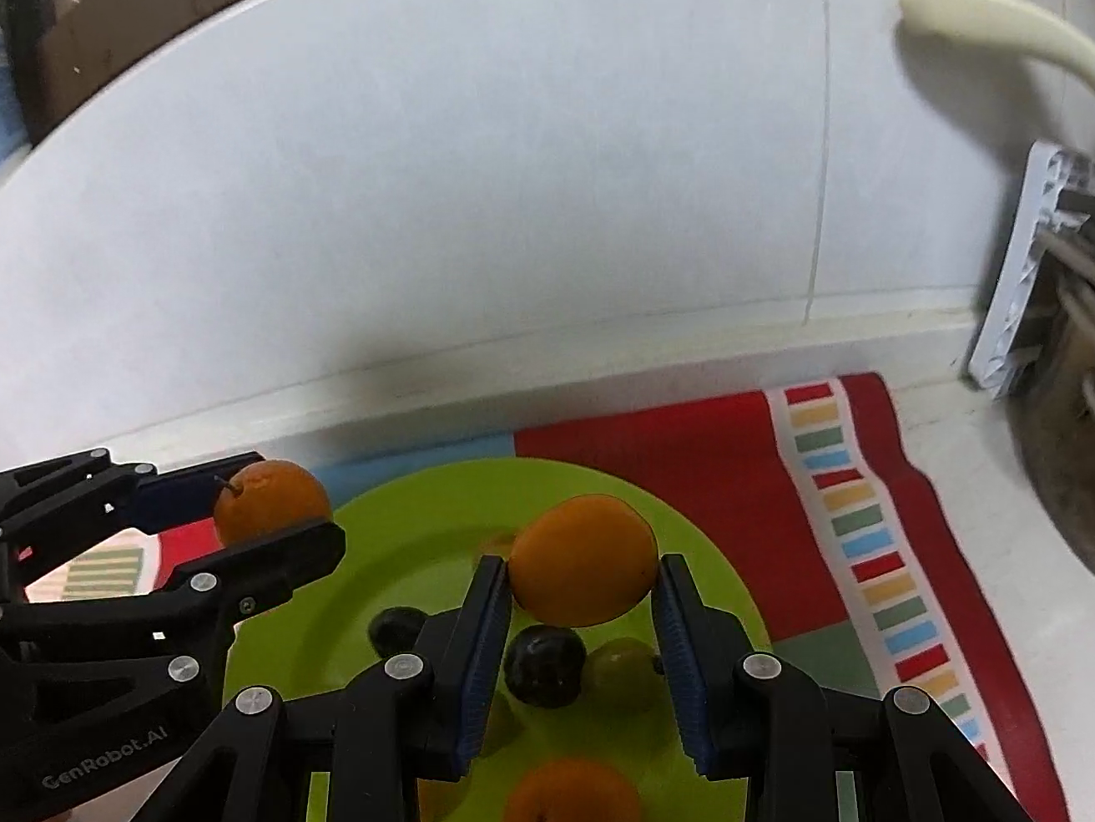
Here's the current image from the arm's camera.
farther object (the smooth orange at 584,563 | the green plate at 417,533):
green plate
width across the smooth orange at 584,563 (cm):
3
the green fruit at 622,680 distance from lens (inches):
6
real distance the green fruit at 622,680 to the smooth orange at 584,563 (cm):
7
